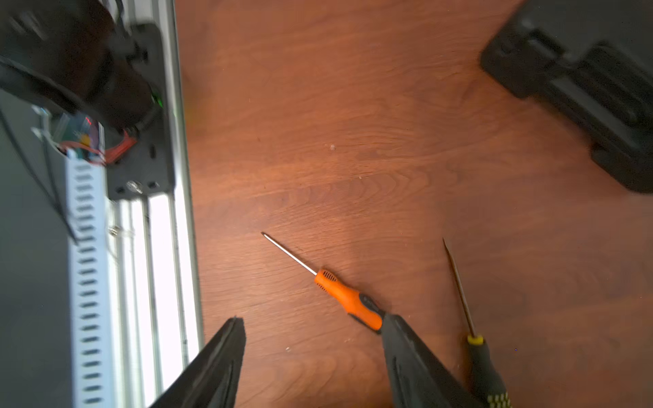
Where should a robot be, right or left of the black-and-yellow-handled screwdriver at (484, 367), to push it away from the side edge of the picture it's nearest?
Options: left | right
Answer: right
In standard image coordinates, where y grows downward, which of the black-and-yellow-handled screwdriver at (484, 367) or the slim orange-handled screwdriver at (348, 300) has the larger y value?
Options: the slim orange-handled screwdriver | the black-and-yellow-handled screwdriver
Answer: the black-and-yellow-handled screwdriver
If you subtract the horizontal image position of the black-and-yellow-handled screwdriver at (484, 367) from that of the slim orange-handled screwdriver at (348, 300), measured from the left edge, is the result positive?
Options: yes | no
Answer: no
